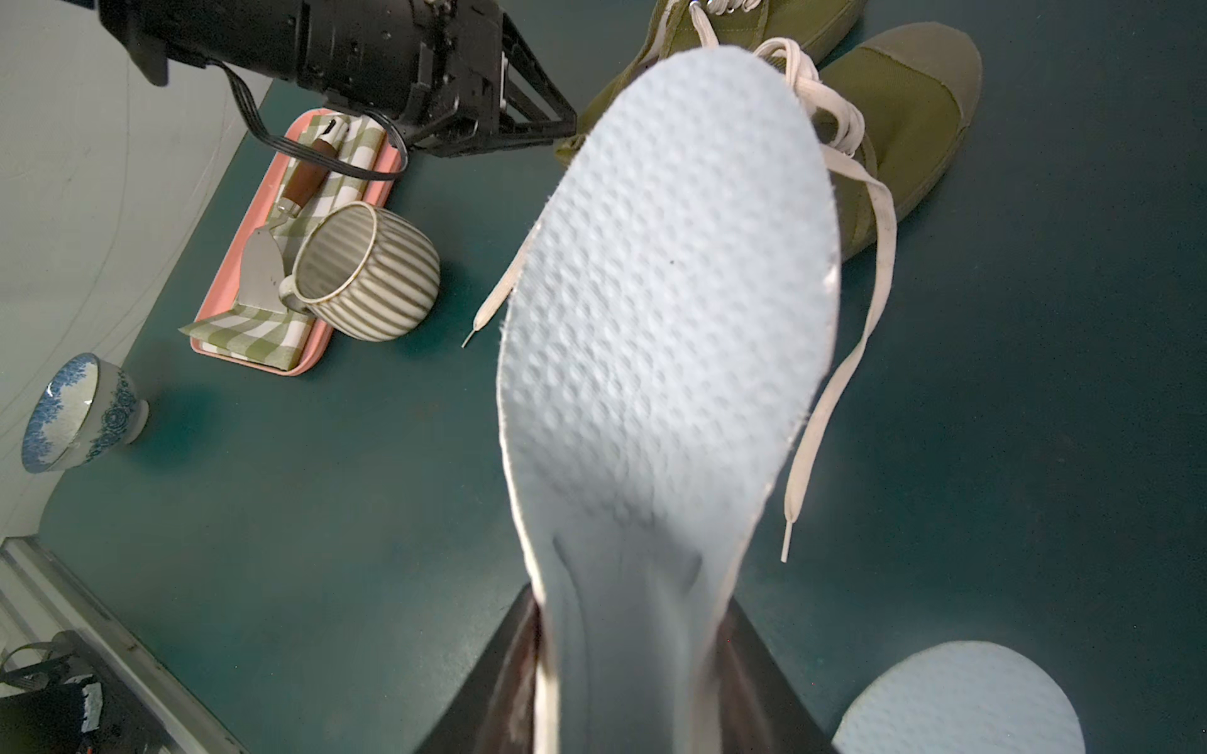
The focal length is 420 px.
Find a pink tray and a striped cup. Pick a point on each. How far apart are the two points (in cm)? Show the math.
Pink tray: at (220, 300), depth ≈ 49.7 cm
Striped cup: at (362, 281), depth ≈ 32.4 cm
Offset across the image ≈ 27.0 cm
Depth offset = 49.7 - 32.4 = 17.3 cm
Total distance = √(offset across the image² + depth offset²) = √(27.0² + 17.3²) = 32.1 cm
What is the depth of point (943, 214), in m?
0.27
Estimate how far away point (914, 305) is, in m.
0.26
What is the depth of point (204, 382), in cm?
47.2
